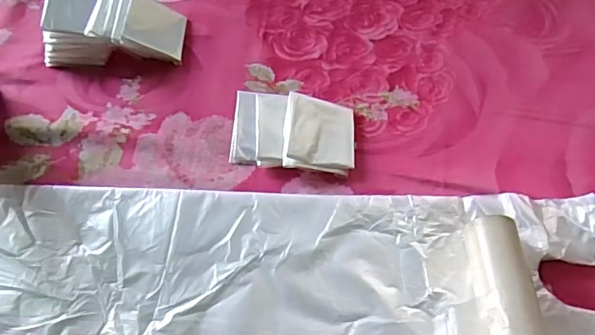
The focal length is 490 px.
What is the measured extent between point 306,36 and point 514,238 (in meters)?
0.318

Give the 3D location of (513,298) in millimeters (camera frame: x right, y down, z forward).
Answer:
(143, 87, 318)

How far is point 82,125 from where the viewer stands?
463 millimetres

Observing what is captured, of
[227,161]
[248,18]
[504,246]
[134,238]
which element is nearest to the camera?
[504,246]

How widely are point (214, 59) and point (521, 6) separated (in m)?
0.373

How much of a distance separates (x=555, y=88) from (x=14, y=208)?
1.696ft

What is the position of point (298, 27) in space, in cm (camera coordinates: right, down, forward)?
(0.1, -16.0, 55.9)

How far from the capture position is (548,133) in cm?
46.1

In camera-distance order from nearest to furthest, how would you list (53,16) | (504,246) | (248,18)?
1. (504,246)
2. (53,16)
3. (248,18)

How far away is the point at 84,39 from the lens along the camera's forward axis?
505 mm

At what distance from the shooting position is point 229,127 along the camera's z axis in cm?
46.6

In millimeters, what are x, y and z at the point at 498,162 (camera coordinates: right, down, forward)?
(184, -4, 440)

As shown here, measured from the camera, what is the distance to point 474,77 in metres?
0.511

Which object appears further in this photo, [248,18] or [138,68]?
[248,18]

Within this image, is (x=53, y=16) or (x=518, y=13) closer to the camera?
(x=53, y=16)

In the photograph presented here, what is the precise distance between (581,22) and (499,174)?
0.265 metres

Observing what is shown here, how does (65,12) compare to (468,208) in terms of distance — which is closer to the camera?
(468,208)

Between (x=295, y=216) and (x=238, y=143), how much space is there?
9.2cm

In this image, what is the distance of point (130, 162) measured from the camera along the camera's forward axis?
0.438 meters

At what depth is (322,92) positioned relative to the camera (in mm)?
496

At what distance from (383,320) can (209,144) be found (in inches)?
8.69

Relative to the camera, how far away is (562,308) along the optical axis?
1.130 ft

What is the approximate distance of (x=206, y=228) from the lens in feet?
1.276
